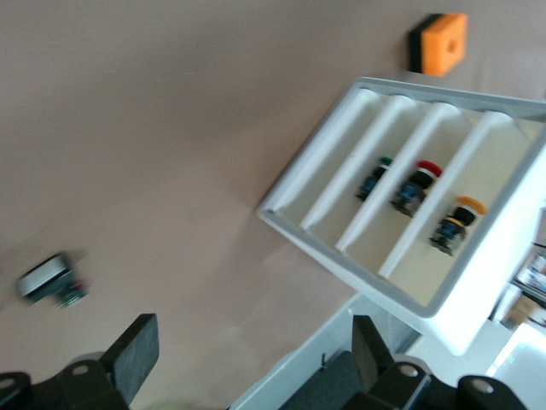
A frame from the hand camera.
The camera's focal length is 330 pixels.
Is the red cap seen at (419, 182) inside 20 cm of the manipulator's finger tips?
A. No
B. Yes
A. No

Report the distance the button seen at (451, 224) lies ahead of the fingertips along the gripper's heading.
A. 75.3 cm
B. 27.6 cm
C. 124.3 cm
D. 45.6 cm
B. 27.6 cm

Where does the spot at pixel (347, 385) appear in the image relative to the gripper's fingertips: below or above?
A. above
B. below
B. below

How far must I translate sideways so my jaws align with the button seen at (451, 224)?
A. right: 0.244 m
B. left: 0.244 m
A. right: 0.244 m

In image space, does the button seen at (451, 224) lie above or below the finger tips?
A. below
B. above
B. above

